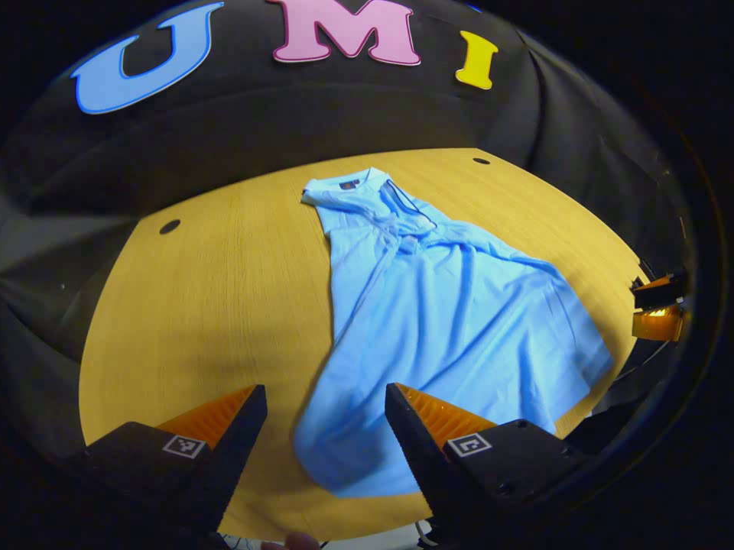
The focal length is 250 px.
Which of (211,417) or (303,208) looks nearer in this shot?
(211,417)

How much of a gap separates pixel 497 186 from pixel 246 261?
0.534 m

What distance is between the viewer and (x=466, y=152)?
63.5cm

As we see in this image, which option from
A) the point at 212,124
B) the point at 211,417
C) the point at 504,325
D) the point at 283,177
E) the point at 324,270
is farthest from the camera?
the point at 283,177

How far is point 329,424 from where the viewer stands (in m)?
0.156

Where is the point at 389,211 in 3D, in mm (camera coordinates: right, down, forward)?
(33, -98, 326)

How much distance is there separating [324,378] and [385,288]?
119 mm

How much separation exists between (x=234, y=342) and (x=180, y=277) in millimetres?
173

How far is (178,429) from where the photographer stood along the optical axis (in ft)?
0.193

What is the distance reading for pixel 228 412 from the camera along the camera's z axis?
3.43 inches

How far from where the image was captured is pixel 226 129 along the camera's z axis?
363 mm

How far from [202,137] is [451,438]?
0.613 m

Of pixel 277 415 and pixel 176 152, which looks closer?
pixel 277 415

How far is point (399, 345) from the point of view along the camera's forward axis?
210mm

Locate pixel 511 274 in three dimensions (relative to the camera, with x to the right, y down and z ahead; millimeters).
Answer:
(183, -1, 271)

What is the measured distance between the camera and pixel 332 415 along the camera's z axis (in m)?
0.162

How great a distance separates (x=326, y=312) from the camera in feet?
0.786

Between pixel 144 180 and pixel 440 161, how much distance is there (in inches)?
28.62

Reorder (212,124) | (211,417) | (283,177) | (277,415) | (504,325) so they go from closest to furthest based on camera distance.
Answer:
(211,417) < (277,415) < (504,325) < (212,124) < (283,177)

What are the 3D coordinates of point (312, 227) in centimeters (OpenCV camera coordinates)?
(-7.8, -8.0, 34.3)

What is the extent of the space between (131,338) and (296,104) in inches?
22.58

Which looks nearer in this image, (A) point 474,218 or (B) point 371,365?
(B) point 371,365

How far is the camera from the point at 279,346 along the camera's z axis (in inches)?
8.31
